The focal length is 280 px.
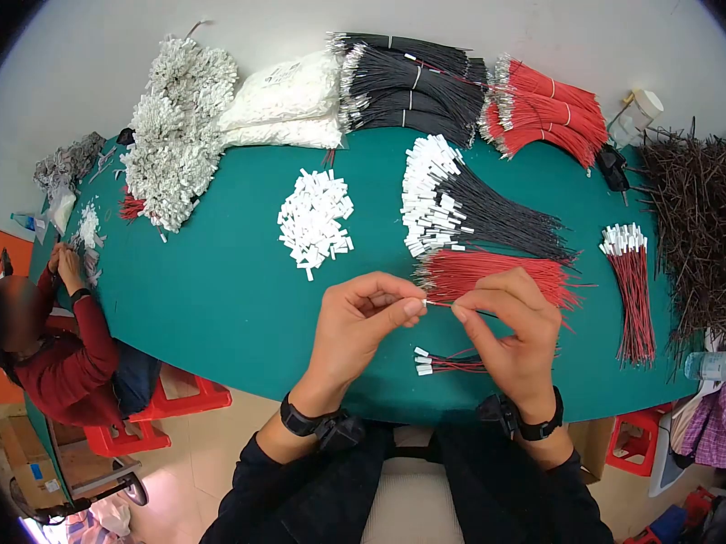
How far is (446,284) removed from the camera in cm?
37.2

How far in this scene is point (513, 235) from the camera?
14.67 inches

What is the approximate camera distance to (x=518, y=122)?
1.135 ft

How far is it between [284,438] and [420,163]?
1.366 ft

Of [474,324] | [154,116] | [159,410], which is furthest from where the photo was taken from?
[159,410]

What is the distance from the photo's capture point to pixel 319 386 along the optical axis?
0.791ft

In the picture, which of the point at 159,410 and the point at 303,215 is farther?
the point at 159,410

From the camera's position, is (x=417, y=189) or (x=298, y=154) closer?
(x=417, y=189)

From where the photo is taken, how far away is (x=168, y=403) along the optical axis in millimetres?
801

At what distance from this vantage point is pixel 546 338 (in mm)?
174

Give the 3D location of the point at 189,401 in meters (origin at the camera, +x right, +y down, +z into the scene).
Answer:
(-0.736, 0.537, 0.915)

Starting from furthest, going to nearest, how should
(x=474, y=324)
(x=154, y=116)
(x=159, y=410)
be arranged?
(x=159, y=410) > (x=154, y=116) > (x=474, y=324)

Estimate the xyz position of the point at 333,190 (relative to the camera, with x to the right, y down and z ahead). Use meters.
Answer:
(-0.047, -0.126, 0.423)

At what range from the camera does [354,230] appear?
1.343 ft

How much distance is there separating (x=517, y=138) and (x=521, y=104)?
6.6 centimetres

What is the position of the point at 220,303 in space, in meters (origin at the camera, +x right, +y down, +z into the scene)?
(-0.240, 0.051, 0.424)

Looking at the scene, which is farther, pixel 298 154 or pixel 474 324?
pixel 298 154

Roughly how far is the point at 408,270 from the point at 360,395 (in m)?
0.190

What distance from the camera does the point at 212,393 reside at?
1.057m

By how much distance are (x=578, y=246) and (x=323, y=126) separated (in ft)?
1.535

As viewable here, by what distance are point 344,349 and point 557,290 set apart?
13.23 inches

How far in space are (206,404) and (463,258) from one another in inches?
47.06

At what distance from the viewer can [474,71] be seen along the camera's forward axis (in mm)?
359
